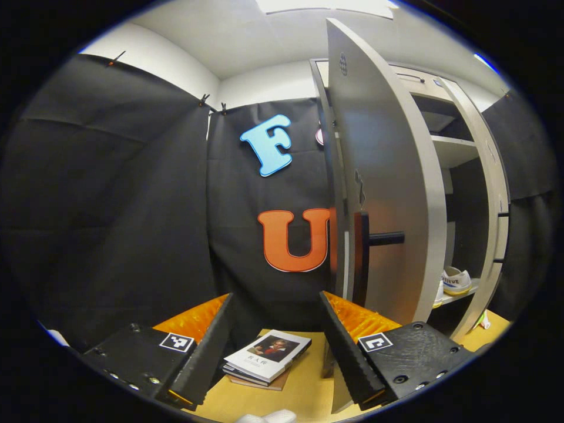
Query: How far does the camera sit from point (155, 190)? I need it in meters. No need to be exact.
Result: 0.61
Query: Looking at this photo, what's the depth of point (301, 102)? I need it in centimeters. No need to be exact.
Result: 89
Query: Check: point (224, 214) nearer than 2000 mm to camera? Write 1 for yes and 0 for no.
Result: 1
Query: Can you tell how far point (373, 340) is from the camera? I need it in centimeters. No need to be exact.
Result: 6
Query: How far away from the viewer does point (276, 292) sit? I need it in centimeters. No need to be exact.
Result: 85
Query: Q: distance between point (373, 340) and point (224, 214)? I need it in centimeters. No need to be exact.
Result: 90
